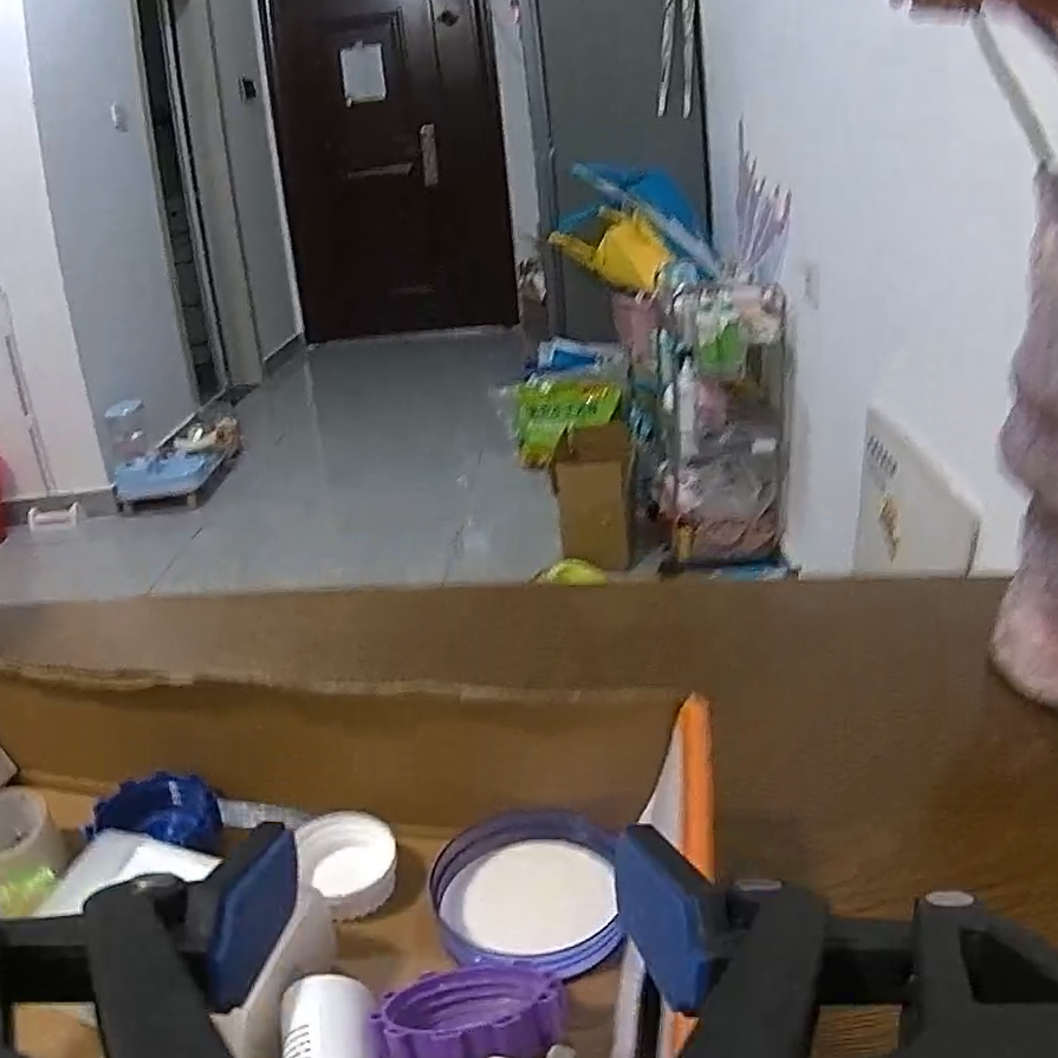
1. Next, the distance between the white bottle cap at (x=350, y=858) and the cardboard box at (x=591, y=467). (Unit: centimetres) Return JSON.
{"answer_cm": 178.8}
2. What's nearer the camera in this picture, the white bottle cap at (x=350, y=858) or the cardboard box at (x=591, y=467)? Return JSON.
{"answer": "white bottle cap"}
